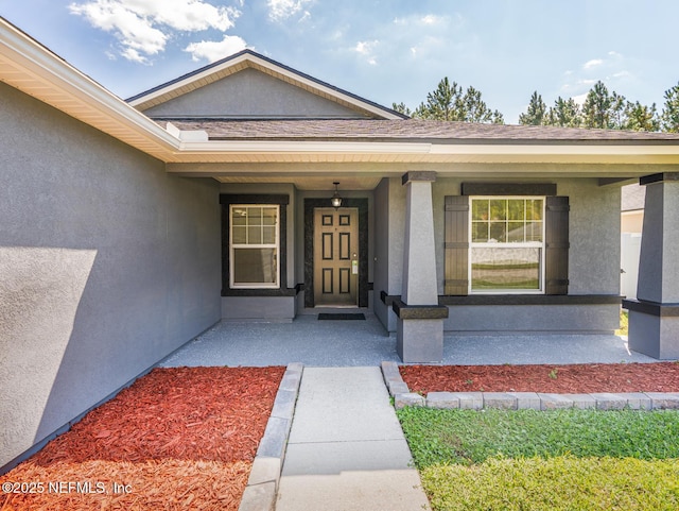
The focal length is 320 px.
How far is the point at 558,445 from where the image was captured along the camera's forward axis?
2553mm

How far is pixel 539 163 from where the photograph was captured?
4.38m

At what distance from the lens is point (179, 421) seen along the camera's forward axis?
293 centimetres

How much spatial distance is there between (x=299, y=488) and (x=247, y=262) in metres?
5.05

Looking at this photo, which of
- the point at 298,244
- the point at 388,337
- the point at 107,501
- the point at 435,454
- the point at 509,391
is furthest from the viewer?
the point at 298,244

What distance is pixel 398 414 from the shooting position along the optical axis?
304cm

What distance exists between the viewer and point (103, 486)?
7.07ft

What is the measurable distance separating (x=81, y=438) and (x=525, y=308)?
6232 millimetres

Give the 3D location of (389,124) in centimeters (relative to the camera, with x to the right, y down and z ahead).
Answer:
(95, -247, 604)

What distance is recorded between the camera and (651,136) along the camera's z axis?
4.19 meters

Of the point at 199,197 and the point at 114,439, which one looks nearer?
the point at 114,439

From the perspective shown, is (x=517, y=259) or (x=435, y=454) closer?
(x=435, y=454)

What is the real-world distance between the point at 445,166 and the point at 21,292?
14.9 ft

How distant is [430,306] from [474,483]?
2.35 metres

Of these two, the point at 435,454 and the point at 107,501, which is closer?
the point at 107,501

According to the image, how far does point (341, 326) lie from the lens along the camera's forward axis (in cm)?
619

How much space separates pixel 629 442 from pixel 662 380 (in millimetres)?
1813

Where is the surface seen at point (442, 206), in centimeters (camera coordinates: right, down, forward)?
(181, -85, 559)

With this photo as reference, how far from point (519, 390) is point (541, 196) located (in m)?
3.66

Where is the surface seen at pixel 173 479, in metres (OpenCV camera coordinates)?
(-1.14, 1.54, 2.20)

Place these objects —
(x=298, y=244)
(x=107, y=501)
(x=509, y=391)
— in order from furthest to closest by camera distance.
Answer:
(x=298, y=244)
(x=509, y=391)
(x=107, y=501)

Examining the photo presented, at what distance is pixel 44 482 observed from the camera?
7.15 ft

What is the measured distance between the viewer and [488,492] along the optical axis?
6.82 feet
